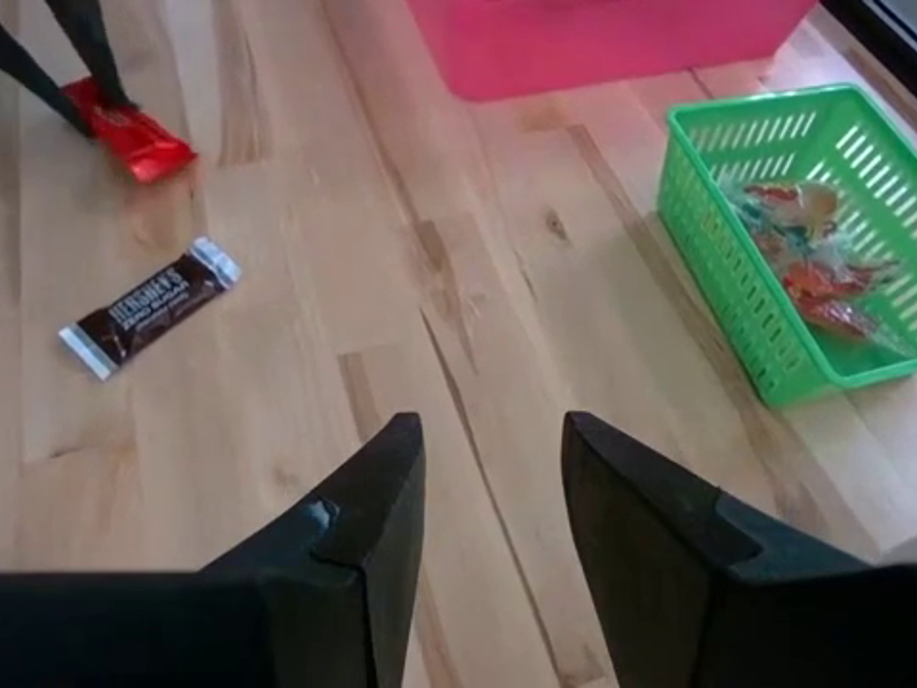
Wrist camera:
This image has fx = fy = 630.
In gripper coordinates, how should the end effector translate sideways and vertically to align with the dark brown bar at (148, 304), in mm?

It's 145 mm left and 27 mm down in the gripper's frame.

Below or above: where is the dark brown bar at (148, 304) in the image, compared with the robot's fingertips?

In the image, the dark brown bar at (148, 304) is above the robot's fingertips.

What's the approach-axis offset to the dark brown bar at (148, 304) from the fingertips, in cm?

16.9 cm from the fingertips.

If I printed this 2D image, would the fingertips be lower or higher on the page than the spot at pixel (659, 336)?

The fingertips are lower in the 2D image.

